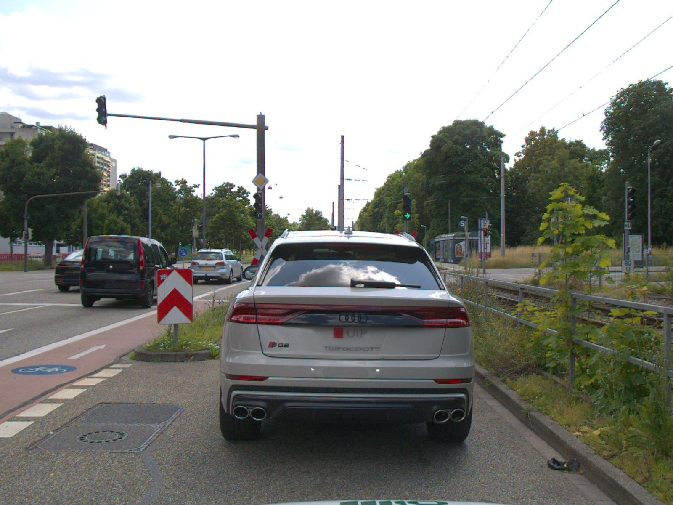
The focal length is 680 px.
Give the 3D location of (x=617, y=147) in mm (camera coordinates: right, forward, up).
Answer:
(30317, 72273, 10817)

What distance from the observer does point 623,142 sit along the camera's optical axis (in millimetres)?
69813

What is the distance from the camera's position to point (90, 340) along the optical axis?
11.5 meters

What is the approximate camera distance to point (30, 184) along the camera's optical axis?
187 ft

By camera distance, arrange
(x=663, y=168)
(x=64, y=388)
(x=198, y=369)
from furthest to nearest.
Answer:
(x=663, y=168) > (x=198, y=369) > (x=64, y=388)

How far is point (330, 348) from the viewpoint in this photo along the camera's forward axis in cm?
461

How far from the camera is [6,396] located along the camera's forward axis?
6.92m

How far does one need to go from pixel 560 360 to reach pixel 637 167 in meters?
68.1

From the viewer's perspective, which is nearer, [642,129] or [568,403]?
[568,403]

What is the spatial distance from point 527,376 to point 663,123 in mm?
68237

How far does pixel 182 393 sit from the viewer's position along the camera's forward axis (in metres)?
7.16

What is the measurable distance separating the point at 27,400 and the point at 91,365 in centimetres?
226

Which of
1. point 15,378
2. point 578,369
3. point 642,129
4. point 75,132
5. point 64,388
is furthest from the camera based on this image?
point 642,129

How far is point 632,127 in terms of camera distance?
68973 mm

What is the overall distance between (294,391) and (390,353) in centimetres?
70

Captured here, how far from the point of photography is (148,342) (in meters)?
11.2

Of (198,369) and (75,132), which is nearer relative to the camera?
(198,369)

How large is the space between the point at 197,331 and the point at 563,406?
7.07m

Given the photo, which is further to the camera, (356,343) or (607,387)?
(607,387)

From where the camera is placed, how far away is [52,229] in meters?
59.2

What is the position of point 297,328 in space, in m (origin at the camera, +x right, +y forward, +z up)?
(-0.27, 4.69, -0.49)

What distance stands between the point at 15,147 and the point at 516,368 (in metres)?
58.6

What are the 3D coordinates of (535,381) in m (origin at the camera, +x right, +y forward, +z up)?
(2.07, 7.01, -1.28)
